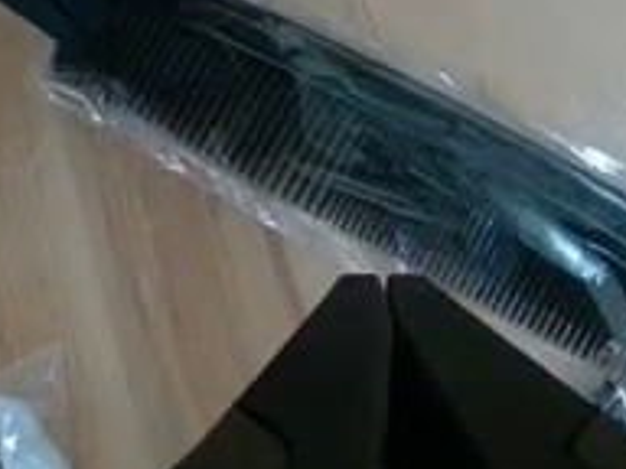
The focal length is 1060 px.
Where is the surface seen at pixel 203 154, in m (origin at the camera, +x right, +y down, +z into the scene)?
(-0.021, -0.015, 0.197)

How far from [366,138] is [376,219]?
0.015m

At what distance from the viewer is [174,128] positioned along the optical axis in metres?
0.199

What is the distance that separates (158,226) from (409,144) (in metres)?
0.049

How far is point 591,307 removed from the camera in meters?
0.182

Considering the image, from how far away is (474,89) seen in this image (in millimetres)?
190

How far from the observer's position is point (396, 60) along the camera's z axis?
0.633 ft

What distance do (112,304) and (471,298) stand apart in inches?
2.57

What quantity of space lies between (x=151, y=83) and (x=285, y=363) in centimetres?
12.8

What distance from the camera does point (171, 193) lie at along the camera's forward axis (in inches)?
7.77

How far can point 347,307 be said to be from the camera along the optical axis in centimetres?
9.6

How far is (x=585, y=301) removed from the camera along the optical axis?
0.597 feet

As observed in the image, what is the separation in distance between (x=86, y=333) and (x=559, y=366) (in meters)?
0.084

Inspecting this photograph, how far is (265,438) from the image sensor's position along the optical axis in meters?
0.070

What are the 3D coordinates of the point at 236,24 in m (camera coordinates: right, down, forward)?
(-0.015, -0.040, 0.199)

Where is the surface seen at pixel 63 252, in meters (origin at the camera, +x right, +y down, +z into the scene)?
(-0.047, 0.003, 0.200)

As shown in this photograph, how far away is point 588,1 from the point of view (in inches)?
7.41

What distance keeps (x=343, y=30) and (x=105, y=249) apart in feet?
0.198
